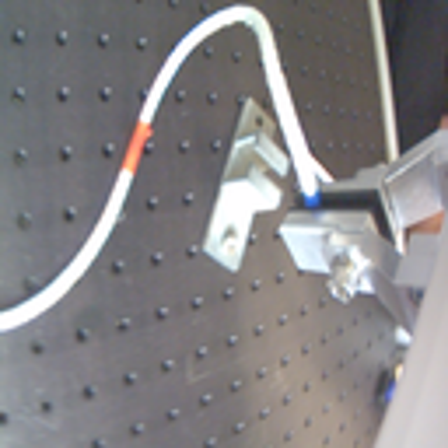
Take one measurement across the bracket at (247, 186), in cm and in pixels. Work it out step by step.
Actual size ~ 4.0 cm
Edge pixels: (221, 179), (281, 197)
Apparent size = sqrt((281 - 221)**2 + (197 - 179)**2) = 63 px
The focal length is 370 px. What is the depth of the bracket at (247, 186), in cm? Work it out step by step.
Depth = focal length * actual size / apparent size = 370 * 4.0 / 63 = 23.5 cm
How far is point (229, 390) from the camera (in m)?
0.24
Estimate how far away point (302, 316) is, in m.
0.29
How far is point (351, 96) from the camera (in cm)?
34.2
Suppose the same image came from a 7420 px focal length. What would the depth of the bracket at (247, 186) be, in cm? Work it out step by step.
Depth = focal length * actual size / apparent size = 7420 * 4.0 / 63 = 471.1 cm
